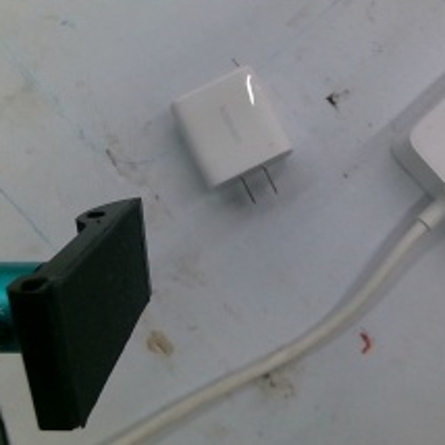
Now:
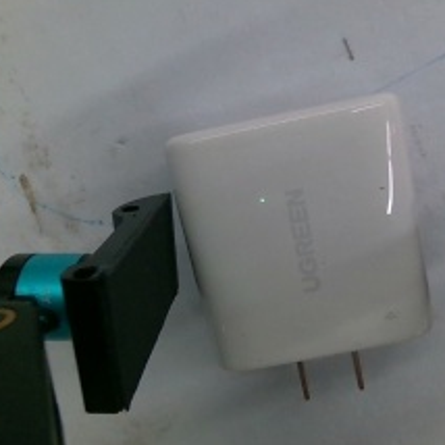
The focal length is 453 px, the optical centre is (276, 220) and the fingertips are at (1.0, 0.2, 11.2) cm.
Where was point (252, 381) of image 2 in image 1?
[224, 197]
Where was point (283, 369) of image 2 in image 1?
[236, 185]
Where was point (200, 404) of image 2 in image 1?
[209, 233]
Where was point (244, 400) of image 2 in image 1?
[228, 219]
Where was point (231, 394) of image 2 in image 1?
[219, 215]
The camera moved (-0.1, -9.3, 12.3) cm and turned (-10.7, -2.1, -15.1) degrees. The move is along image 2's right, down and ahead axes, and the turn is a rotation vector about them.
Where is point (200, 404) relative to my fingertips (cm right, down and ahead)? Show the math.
In image 1: (209, 233)
Lens distortion: small
With the camera's turn undone = (209, 233) rotated by (10.7, 2.1, 15.1) degrees = (235, 133)
Shift in y = 133 − 404 = -271 px
Pixels from centre = 133 − 220 = -87 px
Depth = (focal length × move down − pixels from centre × move ahead) / shift = (453 × (-9.3) − (-87) × 12.3) / (-271) = (-4212.9 − (-1070.1)) / (-271) = -3142.8 / (-271) = 11.6 cm
Right of the camera = (x − centre x) × depth / focal length = (200 − 276) × 11.6 / 453 = -1.9 cm
Down from the camera = (y − centre y) × depth / focal length = (404 − 220) × 11.6 / 453 = 4.7 cm
From the fingertips = (right, down, depth) − fingertips = (-1.9, 4.7, 11.6) − (1.0, 0.2, 11.2) = (-2.9, 4.5, 0.4) cm
Is that point where the fingertips would close? no
